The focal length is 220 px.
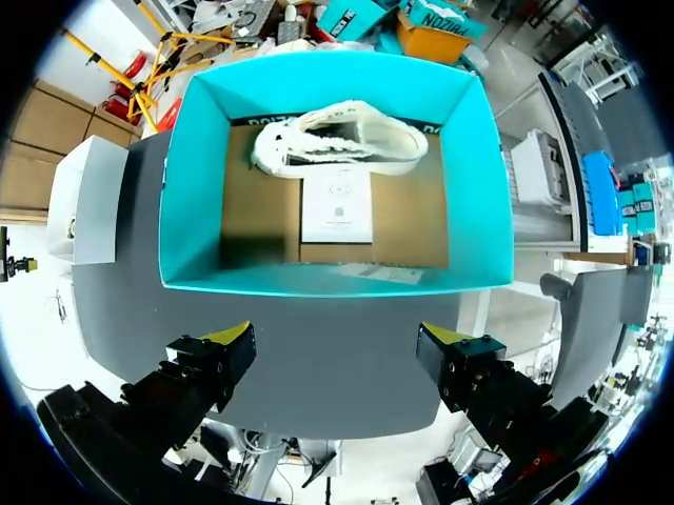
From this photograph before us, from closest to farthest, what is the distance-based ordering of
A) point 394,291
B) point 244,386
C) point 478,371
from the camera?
point 478,371 < point 394,291 < point 244,386

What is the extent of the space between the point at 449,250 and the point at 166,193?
42.0 centimetres

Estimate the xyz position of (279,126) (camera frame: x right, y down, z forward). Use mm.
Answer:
(-81, -172, 271)

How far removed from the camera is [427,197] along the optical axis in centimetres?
34.5

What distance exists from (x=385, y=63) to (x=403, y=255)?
0.941ft

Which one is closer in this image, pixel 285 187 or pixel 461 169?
pixel 461 169

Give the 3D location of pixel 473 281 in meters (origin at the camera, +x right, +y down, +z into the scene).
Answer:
(0.168, 0.040, 0.236)

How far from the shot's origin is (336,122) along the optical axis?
0.27 metres

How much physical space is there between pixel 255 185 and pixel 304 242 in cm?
12.8

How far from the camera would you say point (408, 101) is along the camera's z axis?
272 millimetres

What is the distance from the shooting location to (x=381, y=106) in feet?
0.96

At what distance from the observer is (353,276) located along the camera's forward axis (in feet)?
0.85

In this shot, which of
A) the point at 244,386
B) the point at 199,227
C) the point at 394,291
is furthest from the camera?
the point at 244,386

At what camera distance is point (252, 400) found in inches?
13.88

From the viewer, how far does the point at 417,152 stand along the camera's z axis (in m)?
0.29

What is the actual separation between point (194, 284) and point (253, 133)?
280 mm

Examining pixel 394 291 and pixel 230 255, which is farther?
pixel 230 255

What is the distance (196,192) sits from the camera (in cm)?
25.9

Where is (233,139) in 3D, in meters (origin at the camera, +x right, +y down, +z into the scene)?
(-0.188, -0.199, 0.336)

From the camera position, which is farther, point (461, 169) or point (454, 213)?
point (454, 213)

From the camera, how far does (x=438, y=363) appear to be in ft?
0.28

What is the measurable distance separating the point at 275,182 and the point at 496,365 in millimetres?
362

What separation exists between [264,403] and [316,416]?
10.7cm
